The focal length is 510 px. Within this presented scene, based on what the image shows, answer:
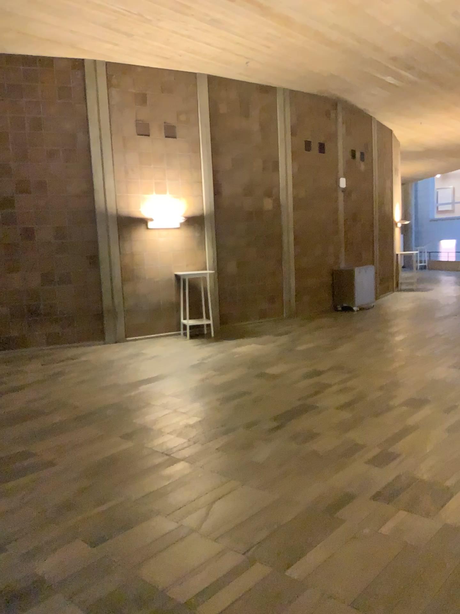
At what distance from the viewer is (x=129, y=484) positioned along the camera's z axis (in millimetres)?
3449

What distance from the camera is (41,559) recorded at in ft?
8.66

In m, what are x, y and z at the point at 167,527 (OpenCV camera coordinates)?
(-0.35, 1.28, 2.88)

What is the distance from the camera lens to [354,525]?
2.83 meters

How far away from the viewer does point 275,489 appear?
10.8 ft

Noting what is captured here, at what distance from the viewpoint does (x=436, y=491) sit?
10.3 feet

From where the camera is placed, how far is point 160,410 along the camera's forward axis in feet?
16.3

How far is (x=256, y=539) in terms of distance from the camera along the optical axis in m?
2.72

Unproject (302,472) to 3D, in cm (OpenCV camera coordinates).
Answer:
(50, 118, 350)

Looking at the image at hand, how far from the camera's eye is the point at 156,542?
2.75 m

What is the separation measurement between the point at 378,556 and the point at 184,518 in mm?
1093

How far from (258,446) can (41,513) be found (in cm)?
164

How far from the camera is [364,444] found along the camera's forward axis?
3.94m

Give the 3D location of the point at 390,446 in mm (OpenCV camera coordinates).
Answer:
(1221, 1101, 3871)
